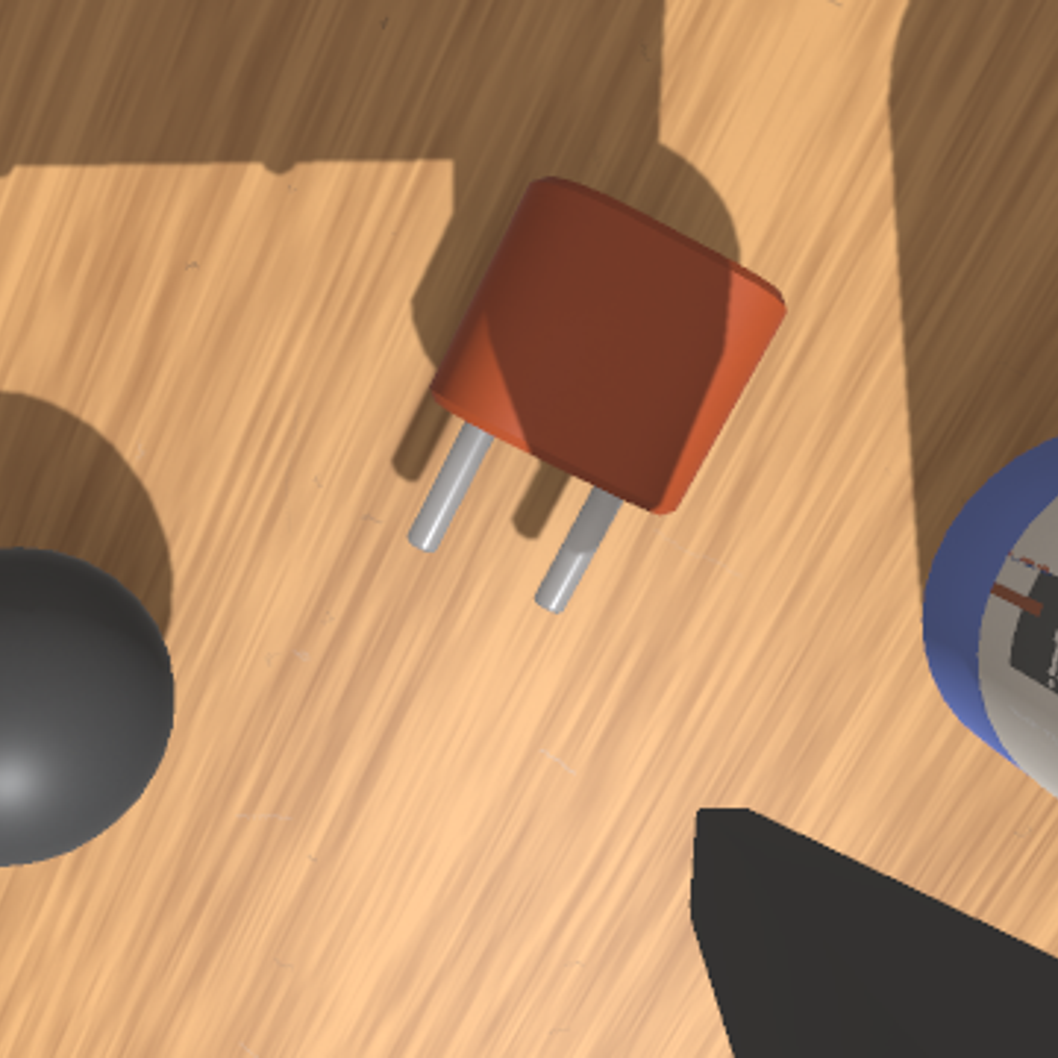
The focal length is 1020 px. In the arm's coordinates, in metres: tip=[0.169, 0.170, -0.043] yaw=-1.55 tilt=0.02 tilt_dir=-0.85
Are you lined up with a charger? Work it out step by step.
Charger: at (598, 362)
Where the gripper would land: (341, 669)
Error right in the picture ≈ 0.032 m
Error up in the picture ≈ 0.046 m
Picture right, in the arm's axes = (cos(yaw), sin(yaw)) = (cos(-1.55), sin(-1.55)) = (0.021, -1.000)
Picture up, in the arm's axes = (-sin(yaw), cos(yaw)) = (1.000, 0.021)
Move = error right × picture right + error up × picture up = 0.032 × (0.021, -1.000) + 0.046 × (1.000, 0.021) = (0.047, -0.031) m
New position = tip + move = (0.169, 0.170) + (0.047, -0.031) = (0.216, 0.139) m
Distance to move = √(0.047² + (-0.031)²) = 0.056 m
Lined up (within 0.02 m)? 0.056 ≥ 0.02, so no
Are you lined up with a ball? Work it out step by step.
Ball: at (7, 703)
Where the gripper would land: (341, 669)
Error right in the picture ≈ -0.035 m
Error up in the picture ≈ 0.010 m (as if seen from straight overhead; perspective puts the point's pixel below the landing spot)
Picture right, in the arm's axes = (cos(yaw), sin(yaw)) = (cos(-1.55), sin(-1.55)) = (0.021, -1.000)
Picture up, in the arm's axes = (-sin(yaw), cos(yaw)) = (1.000, 0.021)
Move = error right × picture right + error up × picture up = -0.035 × (0.021, -1.000) + 0.010 × (1.000, 0.021) = (0.009, 0.035) m
New position = tip + move = (0.169, 0.170) + (0.009, 0.035) = (0.178, 0.205) m
Distance to move = √(0.009² + 0.035²) = 0.036 m
Lined up (within 0.02 m)? 0.036 ≥ 0.02, so no
